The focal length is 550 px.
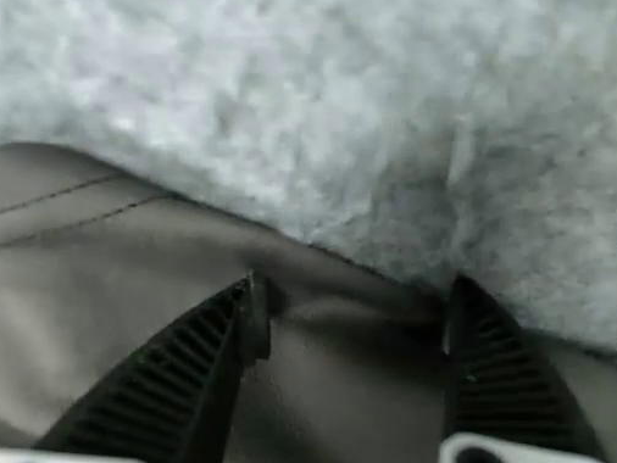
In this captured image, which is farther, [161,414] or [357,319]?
[357,319]

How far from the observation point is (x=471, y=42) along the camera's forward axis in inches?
3.45

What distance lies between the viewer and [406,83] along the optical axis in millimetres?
93

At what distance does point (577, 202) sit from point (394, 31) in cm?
4.8

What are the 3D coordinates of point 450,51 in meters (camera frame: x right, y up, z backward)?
(0.023, 0.029, -0.089)

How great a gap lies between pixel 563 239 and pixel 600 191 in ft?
0.040

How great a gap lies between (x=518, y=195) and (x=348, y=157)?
0.033 meters

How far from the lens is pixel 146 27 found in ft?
0.304

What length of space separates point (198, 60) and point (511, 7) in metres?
0.052

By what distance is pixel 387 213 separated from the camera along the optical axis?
0.368ft

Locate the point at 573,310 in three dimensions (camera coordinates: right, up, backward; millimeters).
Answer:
(57, -17, -123)

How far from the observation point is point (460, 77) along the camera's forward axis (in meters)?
0.092

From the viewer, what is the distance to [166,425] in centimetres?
8.7

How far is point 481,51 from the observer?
88 millimetres

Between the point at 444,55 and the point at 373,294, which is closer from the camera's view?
the point at 444,55

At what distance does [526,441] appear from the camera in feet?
0.268

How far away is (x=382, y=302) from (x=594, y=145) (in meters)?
0.056

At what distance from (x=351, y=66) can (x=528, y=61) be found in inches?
1.10

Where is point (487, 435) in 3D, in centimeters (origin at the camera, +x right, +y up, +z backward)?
(2.6, -2.9, -8.3)

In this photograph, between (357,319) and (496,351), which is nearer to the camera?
(496,351)

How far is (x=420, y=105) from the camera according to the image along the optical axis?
3.76 inches
